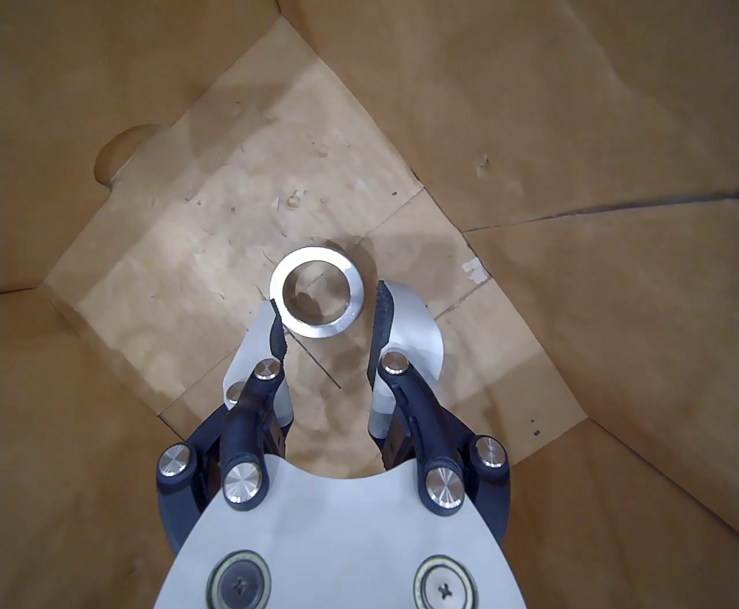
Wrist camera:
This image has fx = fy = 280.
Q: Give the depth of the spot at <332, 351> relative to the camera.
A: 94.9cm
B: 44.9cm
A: B
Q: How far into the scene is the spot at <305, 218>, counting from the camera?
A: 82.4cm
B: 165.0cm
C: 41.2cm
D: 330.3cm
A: C
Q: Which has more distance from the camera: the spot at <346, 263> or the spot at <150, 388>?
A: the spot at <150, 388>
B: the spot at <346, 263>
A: A
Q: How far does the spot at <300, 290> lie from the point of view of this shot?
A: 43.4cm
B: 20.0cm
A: A
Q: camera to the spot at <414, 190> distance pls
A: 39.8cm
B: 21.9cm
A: A
